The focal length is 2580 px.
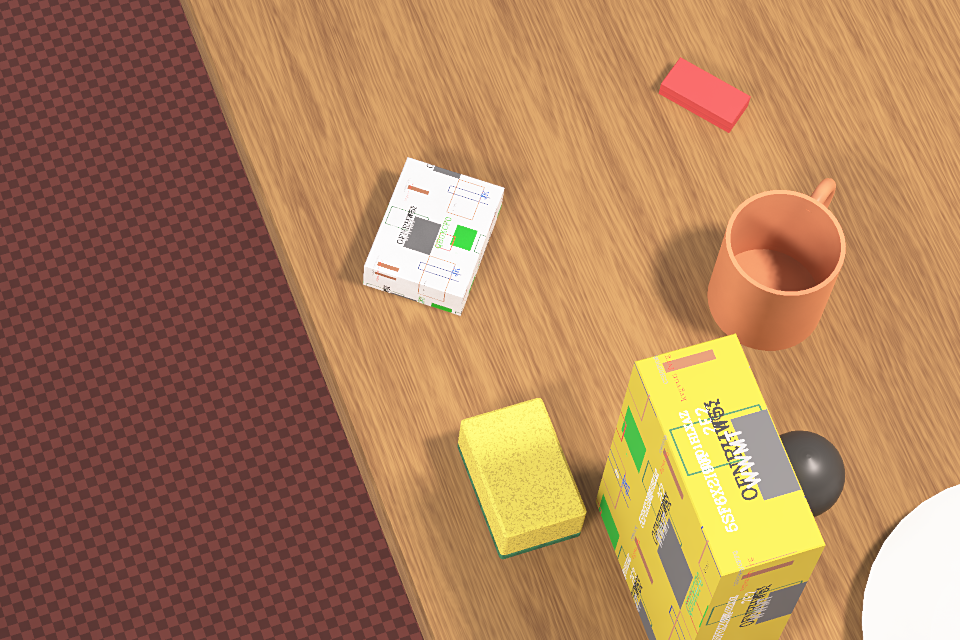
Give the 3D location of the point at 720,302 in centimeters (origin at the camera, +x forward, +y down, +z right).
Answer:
(170.3, -1.2, 15.9)

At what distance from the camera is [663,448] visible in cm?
146.7

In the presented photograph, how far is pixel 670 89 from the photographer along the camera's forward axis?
1.79 meters

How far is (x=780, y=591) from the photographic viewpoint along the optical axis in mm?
1483

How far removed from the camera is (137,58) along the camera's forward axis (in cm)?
283.0

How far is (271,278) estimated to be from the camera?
2.72m

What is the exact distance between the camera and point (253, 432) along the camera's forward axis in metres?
2.63

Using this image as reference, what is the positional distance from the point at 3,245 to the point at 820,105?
1.17m

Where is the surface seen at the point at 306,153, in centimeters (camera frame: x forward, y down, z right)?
(176.2, -11.4, -11.9)

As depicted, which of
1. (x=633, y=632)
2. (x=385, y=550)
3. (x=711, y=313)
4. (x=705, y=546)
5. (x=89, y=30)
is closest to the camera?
(x=705, y=546)

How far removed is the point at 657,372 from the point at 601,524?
0.672 ft

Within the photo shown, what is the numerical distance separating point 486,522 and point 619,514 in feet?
0.30

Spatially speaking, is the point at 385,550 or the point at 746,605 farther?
the point at 385,550

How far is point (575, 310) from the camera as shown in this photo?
172.2cm

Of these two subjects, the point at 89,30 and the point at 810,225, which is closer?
the point at 810,225

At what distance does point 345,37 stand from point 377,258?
19.4 cm

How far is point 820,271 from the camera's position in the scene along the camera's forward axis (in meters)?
1.73
